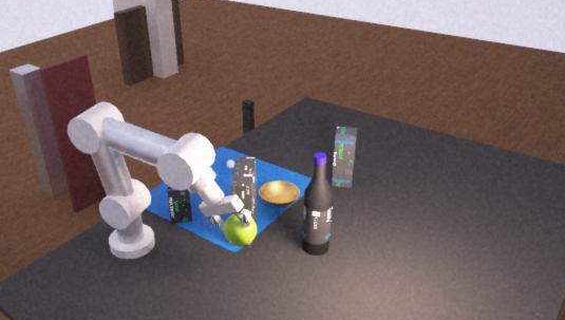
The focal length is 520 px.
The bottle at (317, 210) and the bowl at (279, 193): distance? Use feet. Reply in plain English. About 1.1 ft apart.
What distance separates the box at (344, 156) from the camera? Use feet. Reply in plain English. The box at (344, 156) sits about 5.6 ft away.
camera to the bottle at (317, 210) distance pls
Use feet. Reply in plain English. Close to 4.6 ft.
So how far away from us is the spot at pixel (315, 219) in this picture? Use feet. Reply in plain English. Depth: 4.6 ft.
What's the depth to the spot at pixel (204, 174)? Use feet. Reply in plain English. Somewhere near 4.0 ft.
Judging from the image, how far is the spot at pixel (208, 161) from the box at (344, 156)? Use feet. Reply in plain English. My estimate is 2.0 ft.
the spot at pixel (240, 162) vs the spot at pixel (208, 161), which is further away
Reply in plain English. Probably the spot at pixel (240, 162).
